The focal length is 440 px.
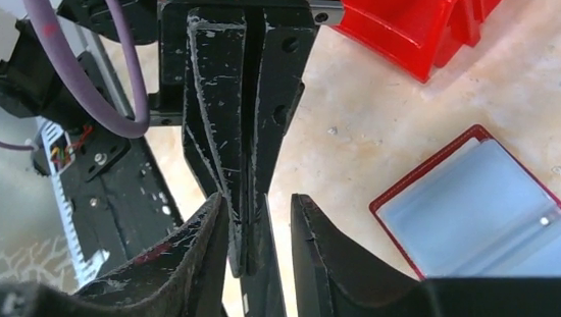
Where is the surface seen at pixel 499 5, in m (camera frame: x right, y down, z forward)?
(0.178, -0.125, 0.355)

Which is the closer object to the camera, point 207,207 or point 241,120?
point 207,207

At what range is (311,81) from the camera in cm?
41.6

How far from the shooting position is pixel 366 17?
35.4cm

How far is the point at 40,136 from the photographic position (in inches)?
22.72

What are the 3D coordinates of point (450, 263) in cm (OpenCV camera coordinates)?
(11.4, 7.1, 30.1)

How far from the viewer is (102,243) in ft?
1.501

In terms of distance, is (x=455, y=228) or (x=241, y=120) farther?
(x=455, y=228)

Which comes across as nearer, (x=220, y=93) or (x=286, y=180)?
(x=220, y=93)

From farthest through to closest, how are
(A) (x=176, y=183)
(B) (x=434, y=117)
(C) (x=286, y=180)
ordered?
(A) (x=176, y=183) → (C) (x=286, y=180) → (B) (x=434, y=117)

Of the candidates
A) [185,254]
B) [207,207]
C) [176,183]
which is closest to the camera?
[185,254]

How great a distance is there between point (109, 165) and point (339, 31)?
0.963 ft

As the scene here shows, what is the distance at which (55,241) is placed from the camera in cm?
49.2

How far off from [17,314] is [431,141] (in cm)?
34.1

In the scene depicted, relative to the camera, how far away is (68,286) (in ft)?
1.502

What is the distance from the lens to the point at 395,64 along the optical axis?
381 mm

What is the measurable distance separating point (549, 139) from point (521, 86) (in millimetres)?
46

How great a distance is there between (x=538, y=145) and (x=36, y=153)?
1.846 feet

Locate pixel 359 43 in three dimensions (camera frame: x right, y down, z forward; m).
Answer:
(0.067, -0.098, 0.374)

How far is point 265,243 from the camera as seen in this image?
216mm

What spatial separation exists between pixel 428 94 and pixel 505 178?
0.092m

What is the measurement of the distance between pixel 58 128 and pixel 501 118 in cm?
50.9

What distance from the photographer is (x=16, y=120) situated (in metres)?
0.616
